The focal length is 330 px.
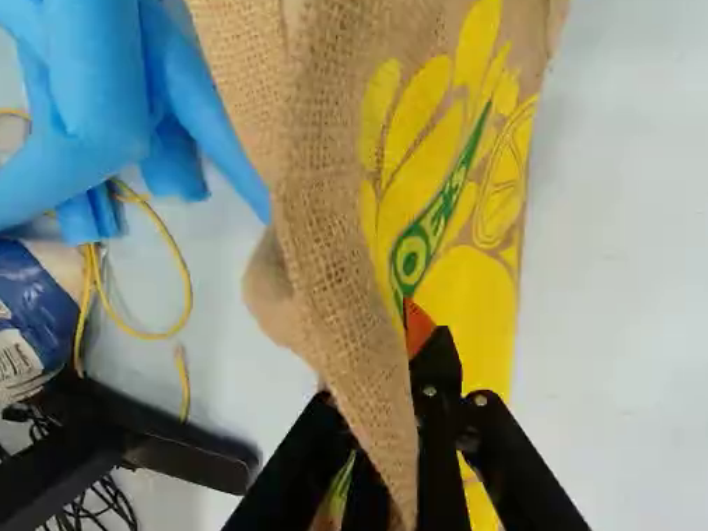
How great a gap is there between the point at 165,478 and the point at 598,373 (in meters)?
0.702

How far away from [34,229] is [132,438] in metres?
0.330

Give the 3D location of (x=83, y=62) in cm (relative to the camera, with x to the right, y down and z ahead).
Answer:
(-18.7, -14.2, 25.5)

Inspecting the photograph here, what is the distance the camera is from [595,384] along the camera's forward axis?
0.354 metres

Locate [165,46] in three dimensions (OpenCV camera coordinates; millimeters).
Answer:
(-159, -187, 306)

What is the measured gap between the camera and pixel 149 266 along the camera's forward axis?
533mm

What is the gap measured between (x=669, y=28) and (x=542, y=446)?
478 millimetres

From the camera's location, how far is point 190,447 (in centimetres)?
52.2

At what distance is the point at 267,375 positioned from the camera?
20.01 inches

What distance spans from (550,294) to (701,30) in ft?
0.954

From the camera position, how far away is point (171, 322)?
0.543m

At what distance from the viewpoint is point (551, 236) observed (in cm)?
34.0

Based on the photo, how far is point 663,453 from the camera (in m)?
0.339

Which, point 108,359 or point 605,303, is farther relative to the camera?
point 108,359

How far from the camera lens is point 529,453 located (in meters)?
0.098

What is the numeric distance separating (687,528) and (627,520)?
6.8 cm

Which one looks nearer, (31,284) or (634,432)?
(634,432)

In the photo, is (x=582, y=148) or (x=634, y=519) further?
(x=634, y=519)

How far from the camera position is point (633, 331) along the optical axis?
32.7 centimetres

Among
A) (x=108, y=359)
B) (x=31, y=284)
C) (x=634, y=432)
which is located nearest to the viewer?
(x=634, y=432)

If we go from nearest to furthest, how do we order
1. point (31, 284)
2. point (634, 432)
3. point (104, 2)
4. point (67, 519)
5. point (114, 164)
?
1. point (104, 2)
2. point (114, 164)
3. point (634, 432)
4. point (31, 284)
5. point (67, 519)

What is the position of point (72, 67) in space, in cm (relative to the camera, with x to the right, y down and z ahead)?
(-19.4, -13.8, 25.5)

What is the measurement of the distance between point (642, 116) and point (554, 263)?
0.169 m
